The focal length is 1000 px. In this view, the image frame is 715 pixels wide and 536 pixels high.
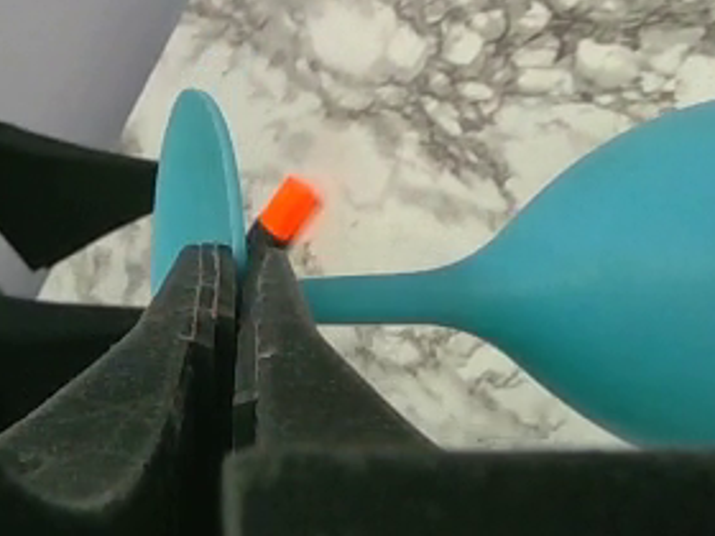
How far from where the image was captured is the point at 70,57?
2.516 feet

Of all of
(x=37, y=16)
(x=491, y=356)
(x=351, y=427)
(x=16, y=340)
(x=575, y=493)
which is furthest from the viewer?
(x=37, y=16)

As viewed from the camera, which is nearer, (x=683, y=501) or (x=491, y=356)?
(x=683, y=501)

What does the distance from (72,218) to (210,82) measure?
0.333 metres

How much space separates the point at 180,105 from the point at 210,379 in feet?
0.314

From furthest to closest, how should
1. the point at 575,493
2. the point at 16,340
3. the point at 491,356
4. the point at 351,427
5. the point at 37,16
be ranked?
the point at 37,16 > the point at 491,356 > the point at 16,340 > the point at 351,427 > the point at 575,493

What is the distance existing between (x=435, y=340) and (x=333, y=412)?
1.414 feet

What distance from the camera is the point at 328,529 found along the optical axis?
0.107ft

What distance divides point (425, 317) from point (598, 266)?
3.2 centimetres

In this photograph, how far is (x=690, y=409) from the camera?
0.610 ft

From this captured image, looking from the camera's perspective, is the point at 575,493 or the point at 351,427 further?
the point at 351,427

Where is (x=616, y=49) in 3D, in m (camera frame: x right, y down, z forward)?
(0.128, -0.109, 0.498)

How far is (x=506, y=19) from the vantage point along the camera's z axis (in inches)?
21.66

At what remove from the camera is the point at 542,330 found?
0.185 m

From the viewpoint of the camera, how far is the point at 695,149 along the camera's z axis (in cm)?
18.7

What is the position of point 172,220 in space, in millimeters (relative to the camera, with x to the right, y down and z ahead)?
(-35, -9, 188)

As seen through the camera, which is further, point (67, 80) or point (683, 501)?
point (67, 80)

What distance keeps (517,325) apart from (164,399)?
108 millimetres

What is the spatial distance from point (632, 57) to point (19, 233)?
0.300 meters

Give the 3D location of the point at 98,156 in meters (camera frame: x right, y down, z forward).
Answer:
(-0.102, -0.044, 0.385)

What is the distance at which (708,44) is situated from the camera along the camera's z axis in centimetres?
46.7

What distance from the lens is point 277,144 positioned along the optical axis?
2.103 ft

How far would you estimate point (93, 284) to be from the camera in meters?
0.721
